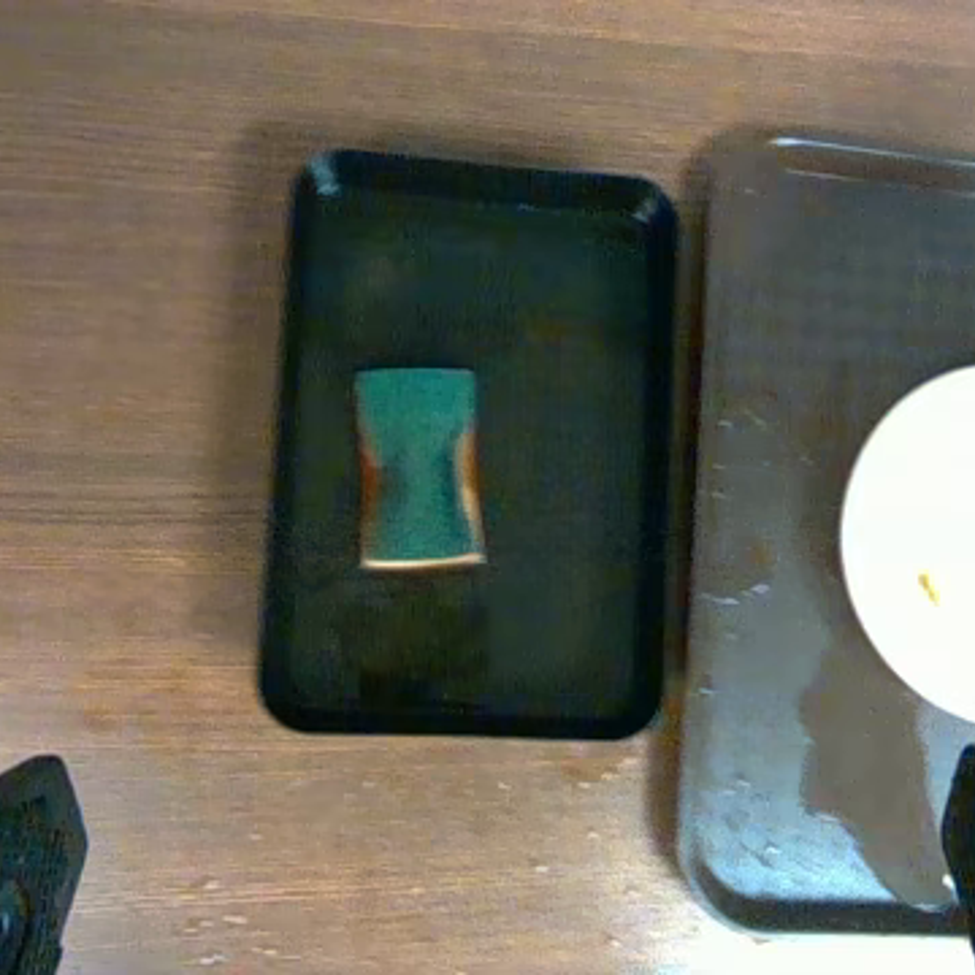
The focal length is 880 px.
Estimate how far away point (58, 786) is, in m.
0.09
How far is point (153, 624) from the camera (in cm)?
42.2
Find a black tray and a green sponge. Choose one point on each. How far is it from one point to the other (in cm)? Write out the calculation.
Black tray: pixel (483, 269), depth ≈ 45.8 cm
Green sponge: pixel (413, 402), depth ≈ 41.9 cm
Gap across the image ≈ 7.9 cm
Depth gap = 45.8 − 41.9 = 3.9 cm
Straight-line distance = √(gap across the image² + depth gap²) = √(7.9² + 3.9²) = 8.8 cm
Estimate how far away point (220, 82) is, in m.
0.45
